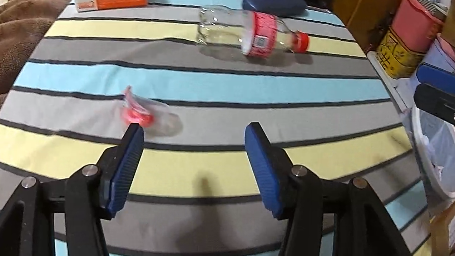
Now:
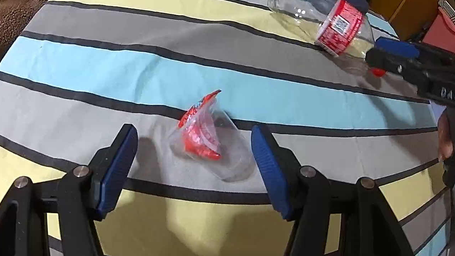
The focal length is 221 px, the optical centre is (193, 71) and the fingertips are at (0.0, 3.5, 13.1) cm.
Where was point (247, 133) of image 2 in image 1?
[175, 108]
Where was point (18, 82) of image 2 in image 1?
[30, 90]
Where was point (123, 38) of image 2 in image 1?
[96, 57]
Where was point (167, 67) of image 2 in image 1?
[124, 72]
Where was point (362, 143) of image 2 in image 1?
[277, 113]
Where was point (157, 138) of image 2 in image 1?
[116, 115]
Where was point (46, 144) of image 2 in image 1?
[51, 124]
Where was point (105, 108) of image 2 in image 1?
[87, 100]
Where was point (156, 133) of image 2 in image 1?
[116, 112]
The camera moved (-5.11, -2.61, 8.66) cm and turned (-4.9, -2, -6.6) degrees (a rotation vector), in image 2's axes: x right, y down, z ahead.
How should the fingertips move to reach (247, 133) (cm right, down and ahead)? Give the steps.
Same point in image 1: (175, 108)
Lens distortion: small
Without the rotation = (175, 108) rotated by (4.9, 2, 6.6) degrees = (180, 87)
Shift in x = 180 - 247 = -67 px
Pixels from centre = 180 - 193 = -13 px
Depth = (focal length * move right - pixels from centre * move ahead) / shift = (221 * (-5.11) - (-13) * 8.66) / (-67) = (-1129.31 - (-112.58)) / (-67) = -1016.73 / (-67) = 15.2 cm
Right of the camera: about 3.9 cm
Down from the camera: about 4.5 cm
Offset = (right, down, depth) - fingertips = (3.9, 4.5, 15.2) - (0.0, 3.5, 13.1) = (3.9, 1.0, 2.1) cm
Between the fingers? no
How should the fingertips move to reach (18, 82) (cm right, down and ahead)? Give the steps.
Same point in image 1: (30, 90)
Lens distortion: noticeable, but triangulation still works here
Without the rotation = (30, 90) rotated by (4.9, 2, 6.6) degrees = (42, 53)
Shift in y = 53 - 82 = -29 px
Pixels from centre = 53 - 71 = -18 px
Depth = (focal length * move down - pixels from centre * move ahead) / shift = (221 * (-2.61) - (-18) * 8.66) / (-29) = (-576.81 - (-155.88)) / (-29) = -420.93 / (-29) = 14.5 cm
Right of the camera: about -15.0 cm
Down from the camera: about 0.9 cm
Offset = (right, down, depth) - fingertips = (-15.0, 0.9, 14.5) - (0.0, 3.5, 13.1) = (-15.0, -2.6, 1.4) cm
Between the fingers? no
